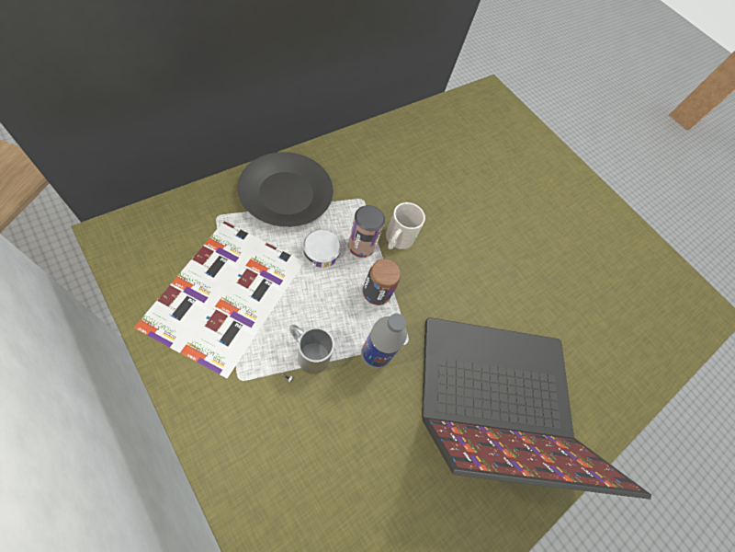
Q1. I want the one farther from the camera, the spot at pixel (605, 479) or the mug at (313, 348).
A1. mug at (313, 348)

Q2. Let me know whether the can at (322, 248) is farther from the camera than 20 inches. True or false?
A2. true

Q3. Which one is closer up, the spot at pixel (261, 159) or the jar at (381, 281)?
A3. jar at (381, 281)

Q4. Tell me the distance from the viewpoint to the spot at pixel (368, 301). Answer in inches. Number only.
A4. 34.7

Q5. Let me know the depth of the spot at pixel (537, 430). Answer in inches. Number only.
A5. 32.1

